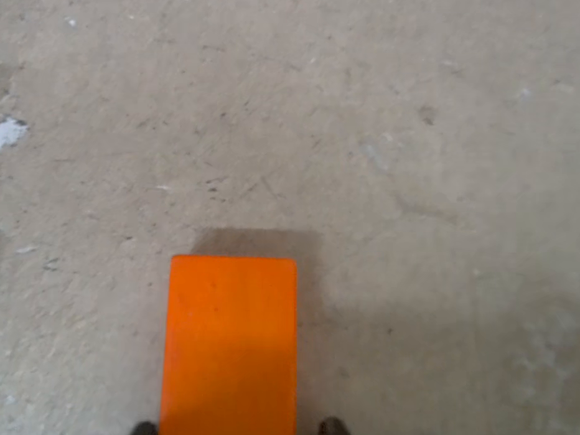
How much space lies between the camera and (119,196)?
0.358 feet

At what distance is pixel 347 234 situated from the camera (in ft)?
0.37

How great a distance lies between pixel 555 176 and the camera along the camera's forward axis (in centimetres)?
11.8

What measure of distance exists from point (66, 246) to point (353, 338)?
7.7cm

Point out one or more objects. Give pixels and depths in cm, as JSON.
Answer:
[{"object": "narrow orange rectangular bar", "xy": [229, 339], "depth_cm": 8.8}]

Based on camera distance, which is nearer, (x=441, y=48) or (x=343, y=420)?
(x=343, y=420)

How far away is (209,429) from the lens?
3.31 inches

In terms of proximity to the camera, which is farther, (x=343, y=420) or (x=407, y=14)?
(x=407, y=14)

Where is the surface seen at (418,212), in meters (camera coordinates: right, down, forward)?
(0.032, -0.001, 0.114)

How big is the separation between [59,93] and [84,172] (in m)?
0.03

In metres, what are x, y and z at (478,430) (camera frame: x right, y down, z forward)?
(0.042, 0.046, 0.105)

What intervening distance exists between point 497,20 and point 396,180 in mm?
53

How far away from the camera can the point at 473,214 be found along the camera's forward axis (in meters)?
0.12

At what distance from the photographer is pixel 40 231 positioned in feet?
0.35

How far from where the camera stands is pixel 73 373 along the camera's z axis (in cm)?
10.0

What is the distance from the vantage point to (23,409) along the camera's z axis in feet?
0.32
